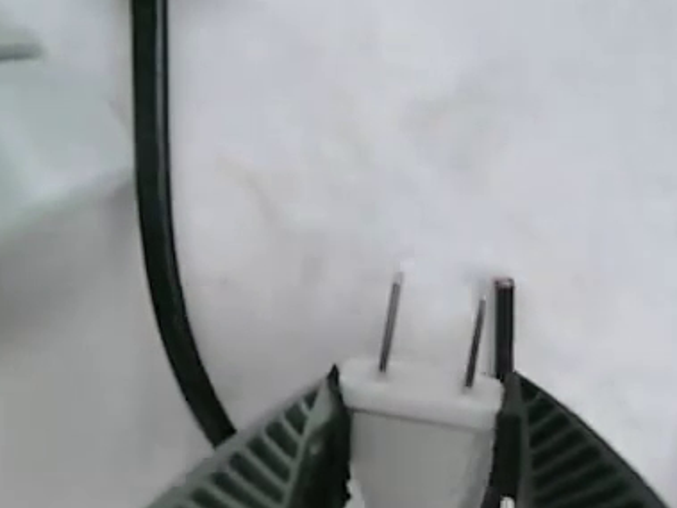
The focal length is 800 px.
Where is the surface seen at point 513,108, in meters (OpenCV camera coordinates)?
(0.028, -0.024, 0.128)

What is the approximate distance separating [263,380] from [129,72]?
0.191ft

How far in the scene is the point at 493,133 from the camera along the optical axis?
0.427ft

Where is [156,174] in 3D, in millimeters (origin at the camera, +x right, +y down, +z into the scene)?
(-29, -13, 135)

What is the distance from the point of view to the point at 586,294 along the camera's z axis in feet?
0.449

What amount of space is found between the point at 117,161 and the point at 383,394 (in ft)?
0.166

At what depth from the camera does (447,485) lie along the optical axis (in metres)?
0.120

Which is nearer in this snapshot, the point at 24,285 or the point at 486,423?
the point at 486,423

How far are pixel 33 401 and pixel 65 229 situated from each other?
0.116ft

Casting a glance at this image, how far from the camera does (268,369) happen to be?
5.87 inches

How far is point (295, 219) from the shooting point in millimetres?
140

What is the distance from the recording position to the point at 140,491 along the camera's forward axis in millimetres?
161

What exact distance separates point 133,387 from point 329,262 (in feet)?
0.148

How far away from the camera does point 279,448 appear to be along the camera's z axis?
110 mm

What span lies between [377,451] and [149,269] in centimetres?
5.0

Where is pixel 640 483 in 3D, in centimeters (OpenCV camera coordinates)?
(3.8, 2.9, 9.8)

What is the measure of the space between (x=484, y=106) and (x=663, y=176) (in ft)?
0.104

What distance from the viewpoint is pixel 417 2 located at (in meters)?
0.125

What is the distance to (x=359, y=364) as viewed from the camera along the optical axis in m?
0.126
